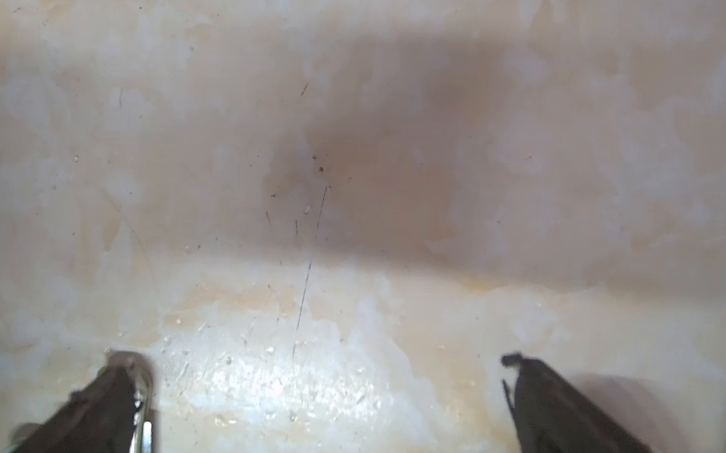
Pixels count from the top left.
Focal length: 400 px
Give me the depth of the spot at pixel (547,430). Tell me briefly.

The depth of the spot at pixel (547,430) is 9 cm.

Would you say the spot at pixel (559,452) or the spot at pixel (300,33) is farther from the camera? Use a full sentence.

In terms of distance to the camera, between the spot at pixel (559,452) and the spot at pixel (300,33) the larger belongs to the spot at pixel (300,33).

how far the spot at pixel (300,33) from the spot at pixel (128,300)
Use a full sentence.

Taking depth into account, the spot at pixel (300,33) and the spot at pixel (128,300) are 13 cm apart.

